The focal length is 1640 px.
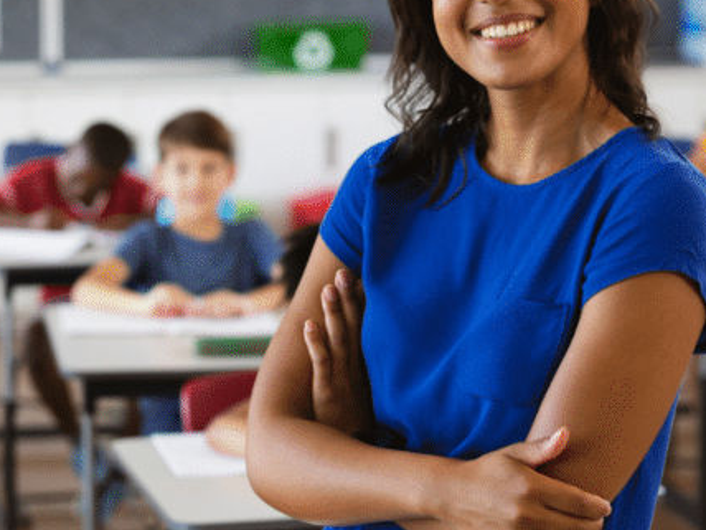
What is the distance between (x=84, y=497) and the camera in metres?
2.98

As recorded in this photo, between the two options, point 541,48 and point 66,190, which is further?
point 66,190

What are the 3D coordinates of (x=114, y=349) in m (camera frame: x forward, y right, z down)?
(3.09, -0.45, 0.16)

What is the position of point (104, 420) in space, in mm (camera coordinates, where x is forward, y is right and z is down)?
(4578, -700, 438)

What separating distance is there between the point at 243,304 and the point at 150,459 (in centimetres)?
101

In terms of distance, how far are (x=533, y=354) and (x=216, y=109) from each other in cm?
520

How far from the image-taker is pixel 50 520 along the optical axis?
4098 mm

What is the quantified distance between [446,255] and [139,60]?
5.49 m

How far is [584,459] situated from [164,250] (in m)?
2.53

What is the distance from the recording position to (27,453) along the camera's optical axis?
15.5ft

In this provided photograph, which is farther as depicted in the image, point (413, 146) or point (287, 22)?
point (287, 22)

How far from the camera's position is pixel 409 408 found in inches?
47.1

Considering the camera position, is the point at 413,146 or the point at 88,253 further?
the point at 88,253

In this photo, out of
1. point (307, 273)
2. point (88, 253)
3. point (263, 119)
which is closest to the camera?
point (307, 273)

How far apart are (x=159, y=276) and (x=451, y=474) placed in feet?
8.23

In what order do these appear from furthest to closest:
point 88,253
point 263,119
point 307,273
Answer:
point 263,119
point 88,253
point 307,273

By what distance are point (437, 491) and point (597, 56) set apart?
0.34 m

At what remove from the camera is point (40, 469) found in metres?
4.56

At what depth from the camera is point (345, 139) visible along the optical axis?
638cm

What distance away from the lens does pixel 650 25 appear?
1251mm

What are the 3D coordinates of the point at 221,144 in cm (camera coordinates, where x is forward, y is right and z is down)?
(346, -28, -26)

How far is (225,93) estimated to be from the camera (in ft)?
20.5

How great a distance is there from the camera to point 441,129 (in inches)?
49.7
